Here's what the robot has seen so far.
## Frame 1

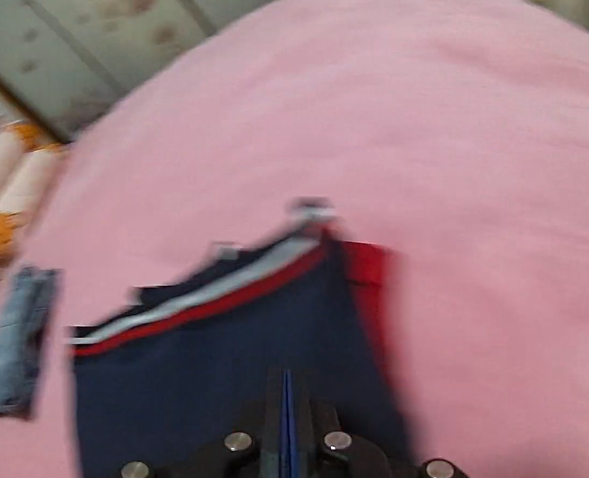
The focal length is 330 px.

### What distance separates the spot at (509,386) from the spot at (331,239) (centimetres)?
Approx. 15.6 centimeters

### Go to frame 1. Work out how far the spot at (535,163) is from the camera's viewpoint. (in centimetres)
Approx. 20.6 centimeters

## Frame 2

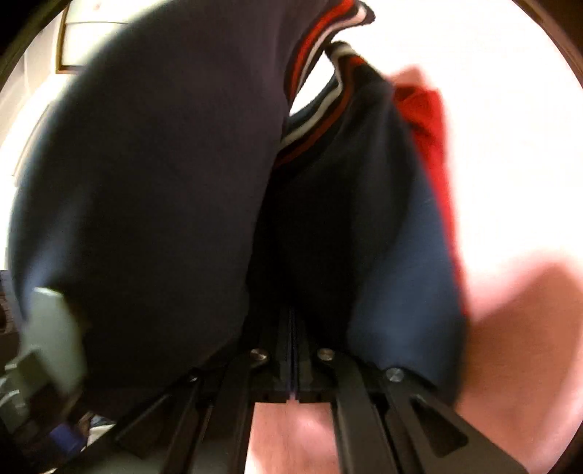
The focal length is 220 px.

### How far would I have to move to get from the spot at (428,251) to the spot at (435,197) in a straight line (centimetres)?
Approx. 2.0 centimeters

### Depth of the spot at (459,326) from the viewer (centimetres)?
Approx. 5.9 centimeters

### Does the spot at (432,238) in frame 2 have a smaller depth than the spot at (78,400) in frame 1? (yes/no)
Yes

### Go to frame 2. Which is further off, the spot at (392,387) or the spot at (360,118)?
The spot at (360,118)

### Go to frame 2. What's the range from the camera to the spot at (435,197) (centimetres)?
Approx. 6.8 centimeters

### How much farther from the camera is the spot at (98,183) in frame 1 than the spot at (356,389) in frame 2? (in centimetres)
63.6 centimeters

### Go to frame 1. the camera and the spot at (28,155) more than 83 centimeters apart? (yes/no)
Yes

